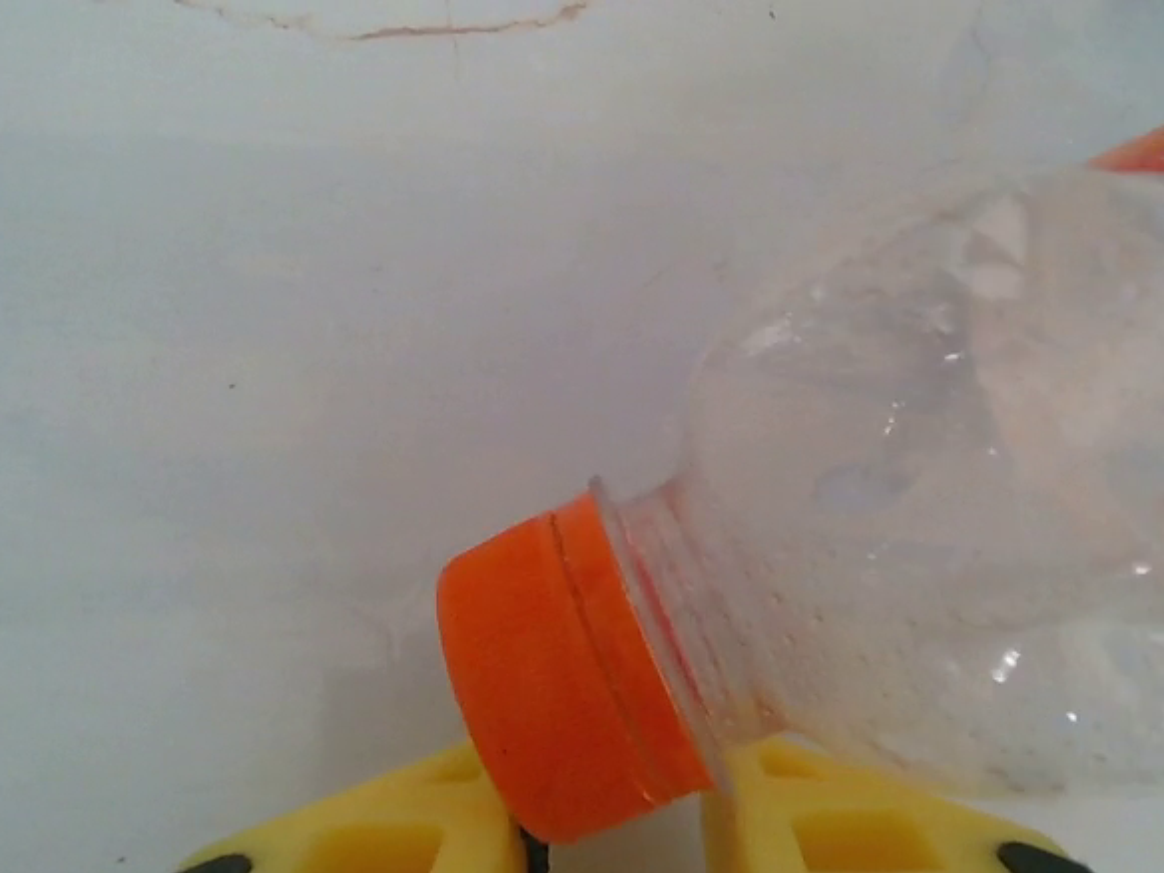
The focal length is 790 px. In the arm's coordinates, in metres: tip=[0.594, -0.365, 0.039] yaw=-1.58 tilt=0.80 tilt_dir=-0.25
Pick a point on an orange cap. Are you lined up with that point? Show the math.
Orange cap: pixel (573, 668)
Spot straight below the gripper: (624, 768)
Error right in the picture ≈ -0.012 m
Error up in the picture ≈ 0.008 m
Picture right, in the arm's axes = (cos(yaw), sin(yaw)) = (cos(-1.58), sin(-1.58)) = (-0.009, -1.000)
Picture up, in the arm's axes = (-sin(yaw), cos(yaw)) = (1.000, -0.009)
Move = error right * picture right + error up * picture up = -0.012 * (-0.009, -1.000) + 0.008 * (1.000, -0.009) = (0.008, 0.012) m
Target = tip + move = (0.594, -0.365) + (0.008, 0.012) = (0.602, -0.353) m
Length of the move = sqrt(0.008^2 + 0.012^2) = 0.014 m
Lined up (within 0.02 m)? 0.014 < 0.02, so yes
